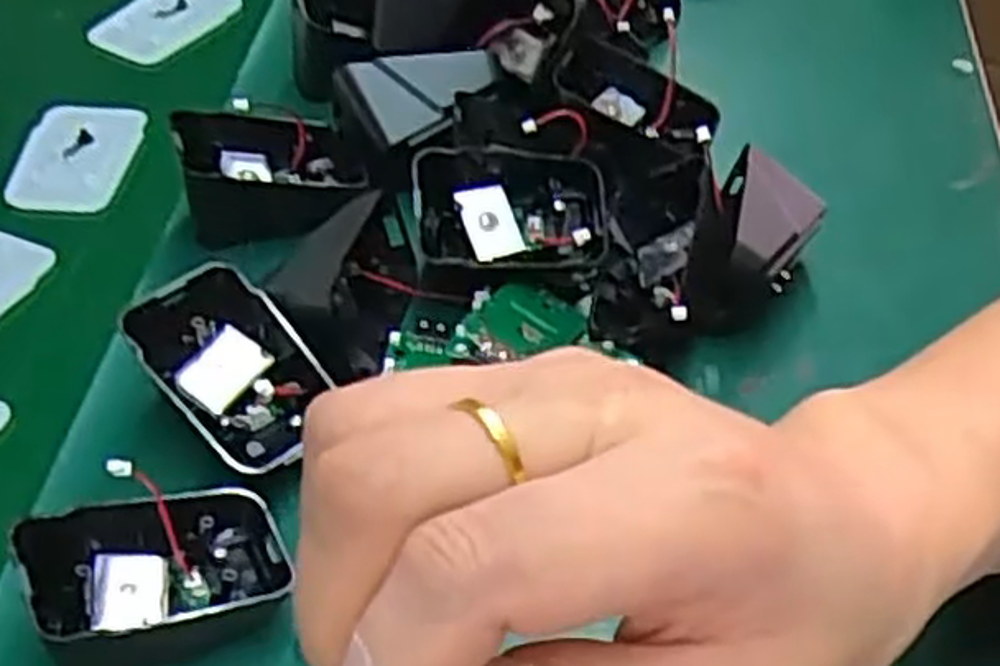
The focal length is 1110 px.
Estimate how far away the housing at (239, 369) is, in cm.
35.5
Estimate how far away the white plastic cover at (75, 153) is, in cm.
46.3
